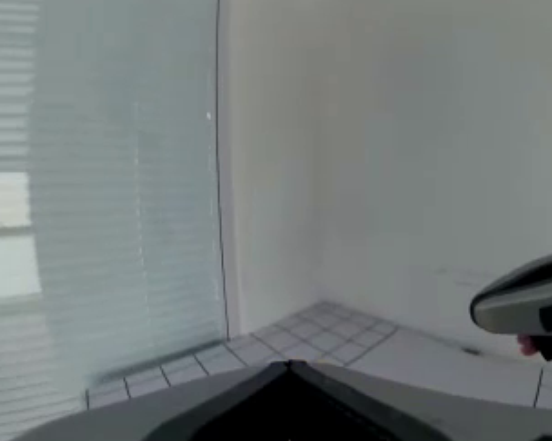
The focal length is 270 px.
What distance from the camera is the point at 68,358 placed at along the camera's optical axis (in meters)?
0.380

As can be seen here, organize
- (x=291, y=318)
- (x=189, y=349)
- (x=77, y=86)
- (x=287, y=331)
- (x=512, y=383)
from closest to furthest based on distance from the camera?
1. (x=512, y=383)
2. (x=77, y=86)
3. (x=189, y=349)
4. (x=287, y=331)
5. (x=291, y=318)

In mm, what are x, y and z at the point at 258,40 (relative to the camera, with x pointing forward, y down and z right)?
(589, -429, -42)

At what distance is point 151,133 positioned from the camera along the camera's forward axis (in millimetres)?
470

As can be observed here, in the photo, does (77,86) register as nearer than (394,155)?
Yes

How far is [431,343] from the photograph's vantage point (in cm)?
46.5

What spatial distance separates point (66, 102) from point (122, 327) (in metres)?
0.404

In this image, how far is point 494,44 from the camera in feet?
1.224

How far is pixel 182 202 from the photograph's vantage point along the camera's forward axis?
1.689 feet

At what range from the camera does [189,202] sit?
0.525 metres

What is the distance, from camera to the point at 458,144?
452 mm

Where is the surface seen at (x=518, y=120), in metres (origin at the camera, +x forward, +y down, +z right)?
(0.365, -0.177, 0.416)

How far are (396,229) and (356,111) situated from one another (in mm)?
297

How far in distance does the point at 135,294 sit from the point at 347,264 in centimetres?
48.4

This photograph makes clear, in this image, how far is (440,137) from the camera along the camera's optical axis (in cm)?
47.9

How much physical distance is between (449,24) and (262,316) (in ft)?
2.463

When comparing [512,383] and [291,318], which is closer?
[512,383]

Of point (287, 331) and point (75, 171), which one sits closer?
point (75, 171)

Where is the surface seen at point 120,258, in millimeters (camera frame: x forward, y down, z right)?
(444, 66, -274)

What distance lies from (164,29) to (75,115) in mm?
242

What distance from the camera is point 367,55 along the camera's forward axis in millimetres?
583

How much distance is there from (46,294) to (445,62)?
84.0 cm

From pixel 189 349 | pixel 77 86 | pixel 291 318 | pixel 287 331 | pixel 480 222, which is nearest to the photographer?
pixel 77 86
